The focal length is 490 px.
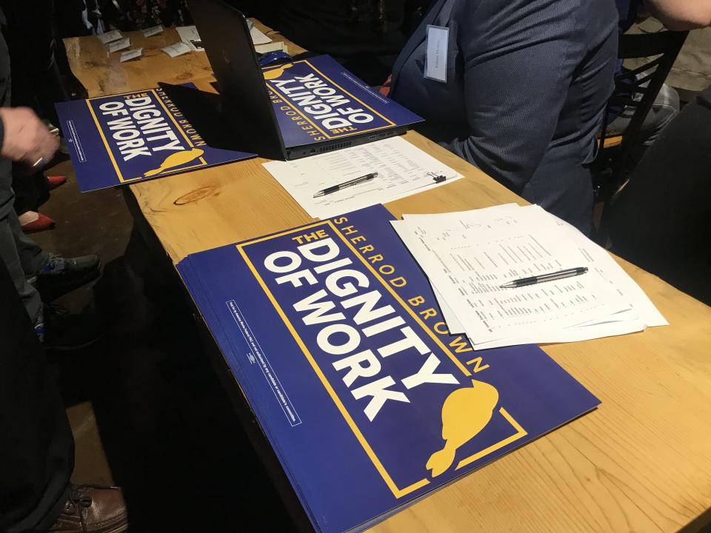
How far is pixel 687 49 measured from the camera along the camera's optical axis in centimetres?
297

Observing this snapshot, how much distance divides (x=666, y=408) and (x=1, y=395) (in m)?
1.02

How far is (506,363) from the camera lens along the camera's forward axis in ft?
1.96

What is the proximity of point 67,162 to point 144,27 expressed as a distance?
1124 mm

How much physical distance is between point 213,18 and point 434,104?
528mm

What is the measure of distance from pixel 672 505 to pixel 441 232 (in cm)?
47

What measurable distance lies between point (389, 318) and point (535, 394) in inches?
7.9

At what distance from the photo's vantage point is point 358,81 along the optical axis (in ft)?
4.35

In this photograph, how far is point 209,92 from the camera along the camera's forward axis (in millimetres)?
1304

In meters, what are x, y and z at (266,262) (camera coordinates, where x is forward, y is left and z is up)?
(0.75, 0.13, 0.01)

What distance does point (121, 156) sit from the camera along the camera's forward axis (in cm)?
100

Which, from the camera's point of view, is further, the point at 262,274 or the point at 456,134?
the point at 456,134

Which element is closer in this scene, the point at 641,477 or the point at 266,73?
the point at 641,477

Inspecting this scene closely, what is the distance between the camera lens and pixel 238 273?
725 millimetres

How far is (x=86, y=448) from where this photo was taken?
1355 mm

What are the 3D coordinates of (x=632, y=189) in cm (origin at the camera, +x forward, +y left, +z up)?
(104, -59, 16)

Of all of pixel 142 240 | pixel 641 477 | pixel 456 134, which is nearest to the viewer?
pixel 641 477

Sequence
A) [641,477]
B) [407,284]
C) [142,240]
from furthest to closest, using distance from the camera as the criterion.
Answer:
[142,240] > [407,284] > [641,477]

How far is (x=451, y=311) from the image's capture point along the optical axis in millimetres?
660

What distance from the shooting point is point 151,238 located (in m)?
1.00

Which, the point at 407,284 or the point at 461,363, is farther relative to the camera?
the point at 407,284

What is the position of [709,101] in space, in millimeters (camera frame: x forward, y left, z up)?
(883, -638, 297)

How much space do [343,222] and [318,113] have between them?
0.44m
